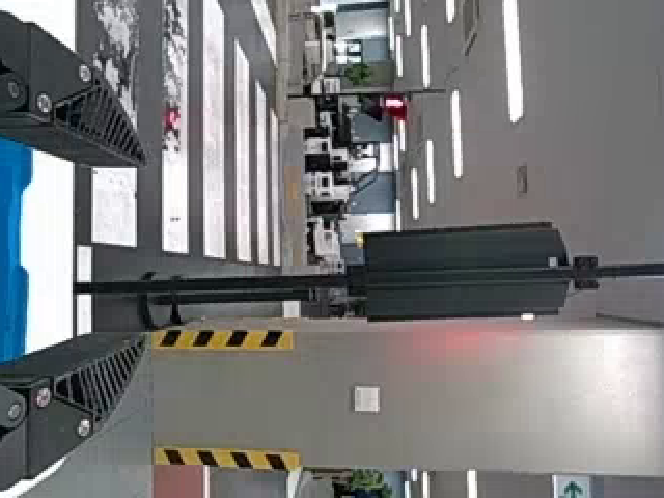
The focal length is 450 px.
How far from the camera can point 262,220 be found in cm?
544.7

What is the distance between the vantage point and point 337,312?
30.780ft

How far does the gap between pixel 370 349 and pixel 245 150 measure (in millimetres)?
3146

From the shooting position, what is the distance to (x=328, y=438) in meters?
2.28

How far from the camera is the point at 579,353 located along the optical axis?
2188 millimetres

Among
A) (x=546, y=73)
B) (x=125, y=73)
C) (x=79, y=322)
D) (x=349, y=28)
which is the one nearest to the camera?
(x=79, y=322)

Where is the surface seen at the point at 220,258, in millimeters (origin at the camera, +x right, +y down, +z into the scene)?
(-958, 80, 3816)

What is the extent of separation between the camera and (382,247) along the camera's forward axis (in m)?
1.70

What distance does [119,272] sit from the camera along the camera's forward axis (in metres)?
2.13

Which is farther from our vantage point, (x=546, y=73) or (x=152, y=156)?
(x=546, y=73)

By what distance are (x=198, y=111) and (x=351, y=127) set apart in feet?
17.44

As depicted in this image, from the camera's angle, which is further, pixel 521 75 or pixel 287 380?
pixel 521 75

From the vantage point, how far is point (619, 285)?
8.684 feet

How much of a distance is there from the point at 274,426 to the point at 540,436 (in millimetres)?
1273

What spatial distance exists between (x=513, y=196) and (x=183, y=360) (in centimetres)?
320.6

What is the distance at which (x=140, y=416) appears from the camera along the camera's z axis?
7.429 ft

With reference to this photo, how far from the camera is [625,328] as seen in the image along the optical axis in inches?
87.19

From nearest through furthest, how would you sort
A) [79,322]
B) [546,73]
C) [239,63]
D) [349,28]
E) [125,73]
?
1. [79,322]
2. [125,73]
3. [546,73]
4. [239,63]
5. [349,28]

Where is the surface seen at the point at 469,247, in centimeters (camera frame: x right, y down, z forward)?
(49.4, -0.4, 167.1)

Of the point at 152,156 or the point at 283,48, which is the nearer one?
the point at 152,156

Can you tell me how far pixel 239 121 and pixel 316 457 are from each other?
3397mm

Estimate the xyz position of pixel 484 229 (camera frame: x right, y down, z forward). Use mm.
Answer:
(557, -73, 1708)

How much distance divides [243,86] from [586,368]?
4103 millimetres
